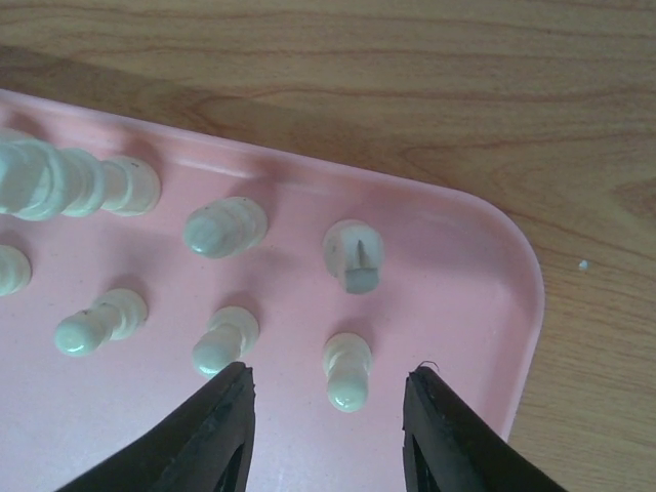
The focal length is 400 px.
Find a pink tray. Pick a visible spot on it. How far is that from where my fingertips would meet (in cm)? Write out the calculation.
Where the fingertips would meet: at (332, 387), depth ≈ 9.5 cm
Pink tray: at (456, 302), depth ≈ 12.8 cm
Ahead = object depth - fingertip depth = 12.8 - 9.5 = 3.3 cm
Right of the fingertips ≈ 4.0 cm
Down from the fingertips ≈ -1.5 cm
Distance = sqrt(ahead^2 + right^2 + down^2) = sqrt(3.3^2 + 4.0^2 + (-1.5)^2) = 5.4 cm
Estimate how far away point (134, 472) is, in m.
0.050
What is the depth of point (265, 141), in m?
0.127
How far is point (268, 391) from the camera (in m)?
0.133
